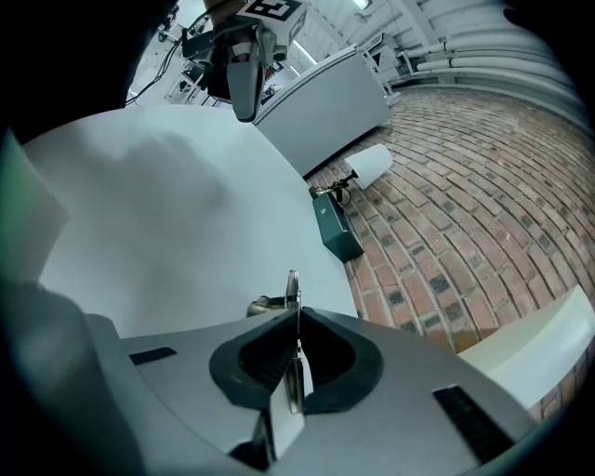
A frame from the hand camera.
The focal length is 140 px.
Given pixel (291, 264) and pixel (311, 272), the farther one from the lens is pixel (311, 272).
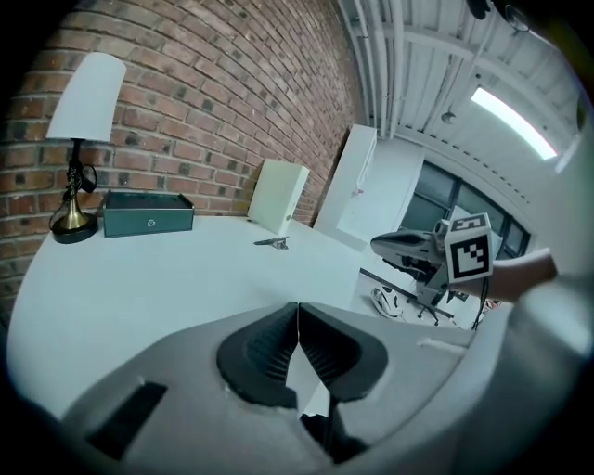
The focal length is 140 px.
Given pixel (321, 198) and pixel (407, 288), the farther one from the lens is pixel (407, 288).
